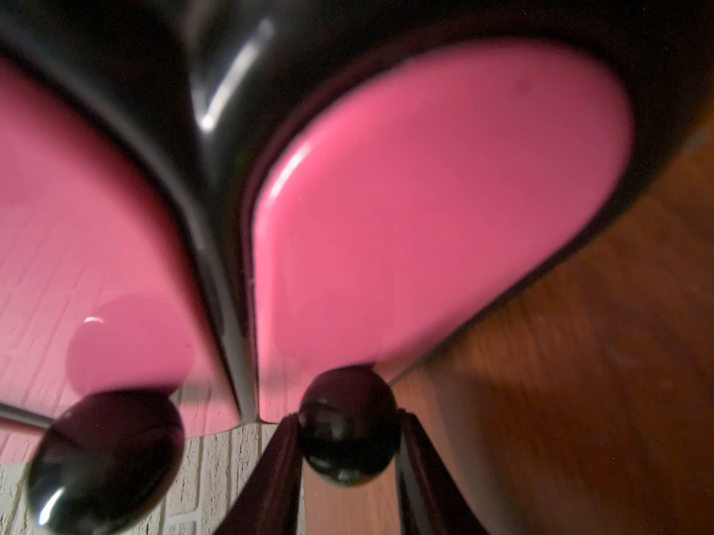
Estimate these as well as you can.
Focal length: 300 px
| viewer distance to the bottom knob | 7.7 cm |
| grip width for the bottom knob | 2.7 cm |
